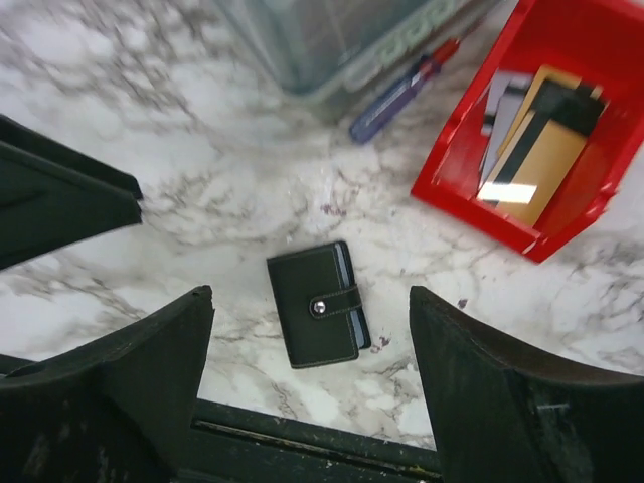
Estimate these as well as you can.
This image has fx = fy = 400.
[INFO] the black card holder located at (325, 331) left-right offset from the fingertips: Right 0.007 meters
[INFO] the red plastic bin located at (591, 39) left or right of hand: Right
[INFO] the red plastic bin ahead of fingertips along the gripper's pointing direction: 0.228 meters
